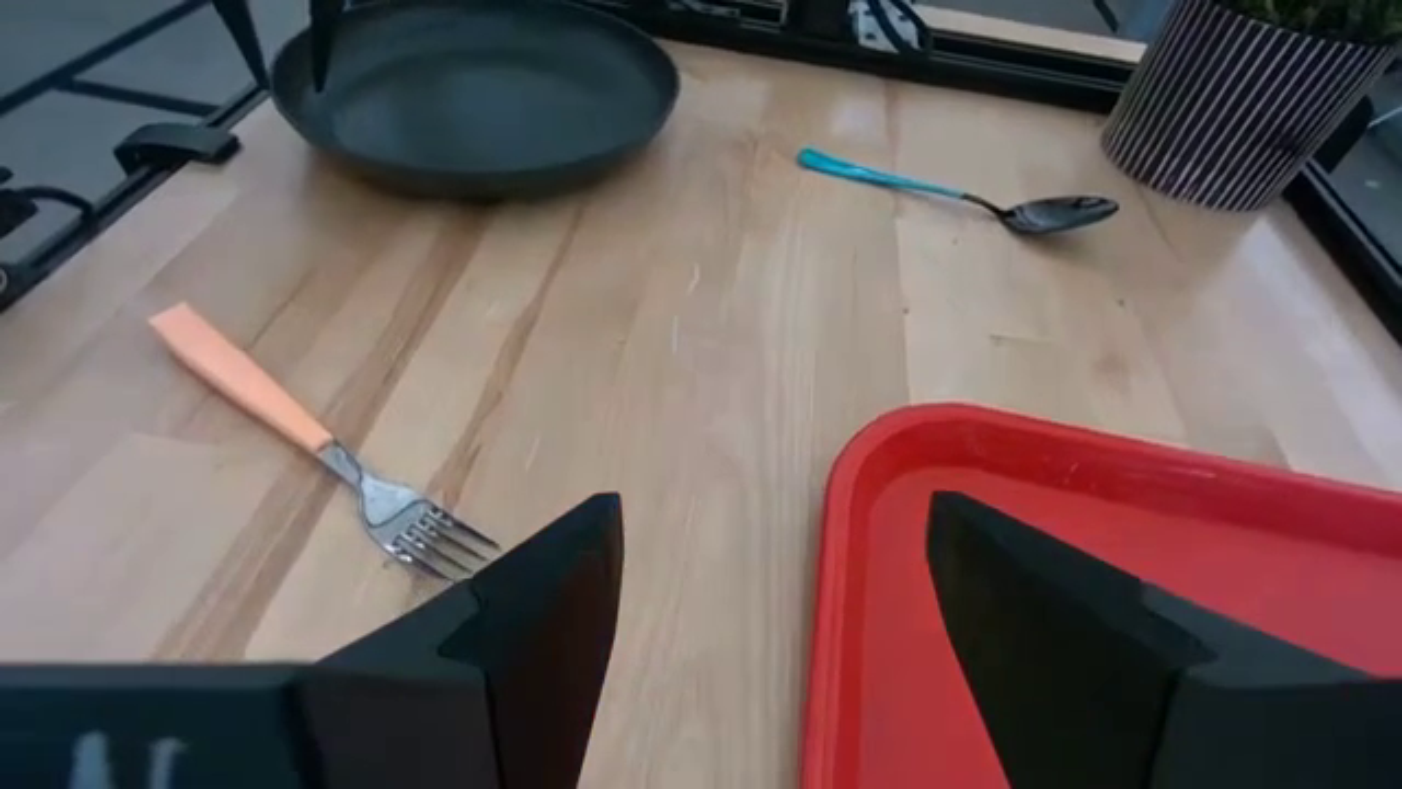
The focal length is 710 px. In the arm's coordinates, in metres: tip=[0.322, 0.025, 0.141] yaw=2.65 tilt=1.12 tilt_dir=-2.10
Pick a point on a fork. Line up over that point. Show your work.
Fork: at (417, 529)
Going straight down, the gripper lands at: (692, 786)
Error right in the image ≈ -0.103 m
Error up in the image ≈ 0.081 m
Image right, in the arm's axes = (cos(yaw), sin(yaw)) = (cos(2.65), sin(2.65)) = (-0.882, 0.472)
Image up, in the arm's axes = (-sin(yaw), cos(yaw)) = (-0.472, -0.882)
Move = error right × image right + error up × image up = -0.103 × (-0.882, 0.472) + 0.081 × (-0.472, -0.882) = (0.053, -0.120) m
New position = tip + move = (0.322, 0.025) + (0.053, -0.120) = (0.375, -0.095) m
Length of the move = √(0.053² + (-0.120)²) = 0.131 m
Lined up before the move (within 0.02 m)? 0.131 ≥ 0.02, so no
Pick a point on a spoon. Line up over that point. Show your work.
Spoon: at (1054, 215)
Going straight down, the gripper lands at: (692, 786)
Error right in the image ≈ 0.209 m
Error up in the image ≈ 0.307 m
Image right, in the arm's axes = (cos(yaw), sin(yaw)) = (cos(2.65), sin(2.65)) = (-0.882, 0.472)
Image up, in the arm's axes = (-sin(yaw), cos(yaw)) = (-0.472, -0.882)
Move = error right × image right + error up × image up = 0.209 × (-0.882, 0.472) + 0.307 × (-0.472, -0.882) = (-0.329, -0.172) m
New position = tip + move = (0.322, 0.025) + (-0.329, -0.172) = (-0.007, -0.147) m
Length of the move = √((-0.329)² + (-0.172)²) = 0.371 m
Lined up before the move (within 0.02 m)? 0.371 ≥ 0.02, so no
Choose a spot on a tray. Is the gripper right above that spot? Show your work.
Tray: at (1262, 540)
Going straight down, the gripper lands at: (692, 786)
Error right in the image ≈ 0.239 m
Error up in the image ≈ 0.101 m
Image right, in the arm's axes = (cos(yaw), sin(yaw)) = (cos(2.65), sin(2.65)) = (-0.882, 0.472)
Image up, in the arm's axes = (-sin(yaw), cos(yaw)) = (-0.472, -0.882)
Move = error right × image right + error up × image up = 0.239 × (-0.882, 0.472) + 0.101 × (-0.472, -0.882) = (-0.258, 0.024) m
New position = tip + move = (0.322, 0.025) + (-0.258, 0.024) = (0.064, 0.049) m
Length of the move = √((-0.258)² + 0.024²) = 0.259 m
Lined up (within 0.02 m)? 0.259 ≥ 0.02, so no
